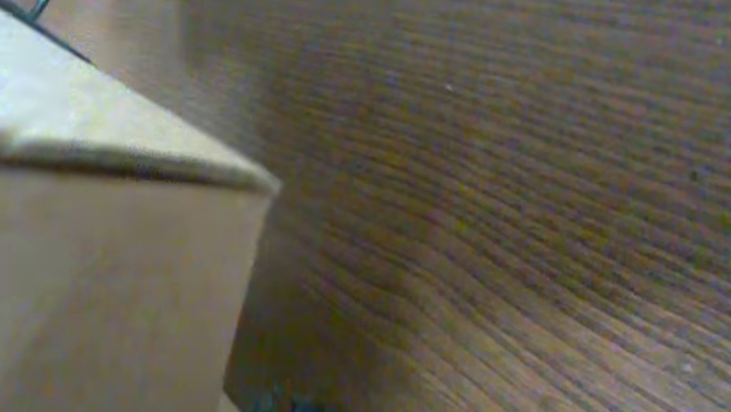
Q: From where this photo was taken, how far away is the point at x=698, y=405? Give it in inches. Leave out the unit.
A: 4.5
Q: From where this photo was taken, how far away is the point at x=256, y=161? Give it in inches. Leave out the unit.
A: 8.6
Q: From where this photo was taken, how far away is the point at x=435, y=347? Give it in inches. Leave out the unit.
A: 6.2
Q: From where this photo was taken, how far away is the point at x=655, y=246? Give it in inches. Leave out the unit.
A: 4.7
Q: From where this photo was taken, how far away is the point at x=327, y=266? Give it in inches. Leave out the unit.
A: 7.5
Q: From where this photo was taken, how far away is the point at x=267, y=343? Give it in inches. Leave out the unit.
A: 8.5
